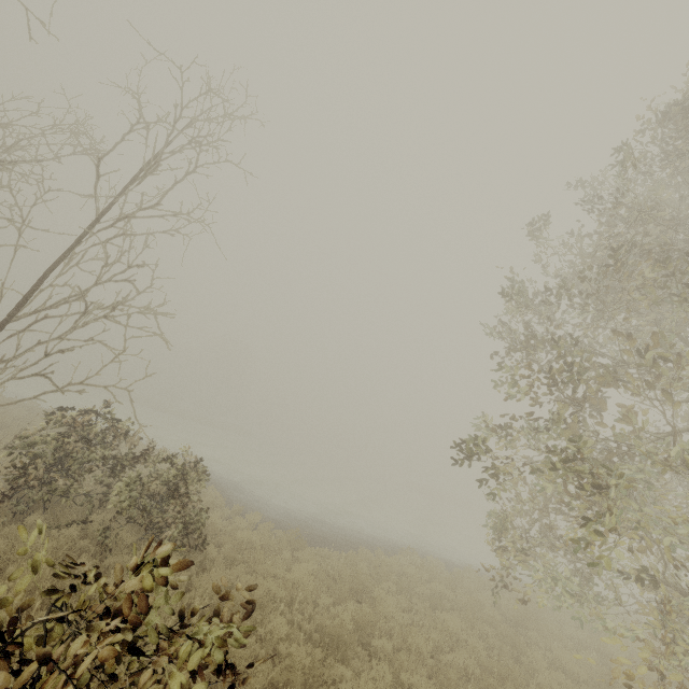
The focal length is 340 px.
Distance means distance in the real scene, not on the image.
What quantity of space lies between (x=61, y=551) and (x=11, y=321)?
418 centimetres

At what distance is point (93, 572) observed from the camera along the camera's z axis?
75.3 inches

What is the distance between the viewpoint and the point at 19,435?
7039mm

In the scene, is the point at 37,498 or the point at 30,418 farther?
the point at 30,418

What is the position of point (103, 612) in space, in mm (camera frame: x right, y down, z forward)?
(-1267, 1409, 1814)

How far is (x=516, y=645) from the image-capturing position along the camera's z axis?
858 centimetres

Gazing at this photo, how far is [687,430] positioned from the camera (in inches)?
254

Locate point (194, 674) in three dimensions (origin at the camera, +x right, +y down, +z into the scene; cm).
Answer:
(-85, 188, 196)

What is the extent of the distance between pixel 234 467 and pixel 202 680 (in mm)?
24635

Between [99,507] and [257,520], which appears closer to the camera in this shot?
[99,507]

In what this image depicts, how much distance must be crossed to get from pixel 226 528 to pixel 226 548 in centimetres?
179

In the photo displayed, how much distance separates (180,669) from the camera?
1.91 metres

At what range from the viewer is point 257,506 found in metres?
15.7

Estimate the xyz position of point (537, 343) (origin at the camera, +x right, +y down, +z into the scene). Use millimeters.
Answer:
(4260, -12, 7594)

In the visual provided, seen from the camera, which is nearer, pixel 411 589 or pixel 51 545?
pixel 51 545

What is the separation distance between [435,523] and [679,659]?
27964mm

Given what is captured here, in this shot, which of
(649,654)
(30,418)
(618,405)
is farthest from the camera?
(30,418)

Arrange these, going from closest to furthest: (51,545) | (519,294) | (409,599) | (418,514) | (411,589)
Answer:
(51,545) < (519,294) < (409,599) < (411,589) < (418,514)

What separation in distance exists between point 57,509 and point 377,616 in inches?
304

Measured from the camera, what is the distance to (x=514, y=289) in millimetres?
7680

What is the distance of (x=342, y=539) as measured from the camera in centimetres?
1470

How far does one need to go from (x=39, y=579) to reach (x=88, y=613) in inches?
209
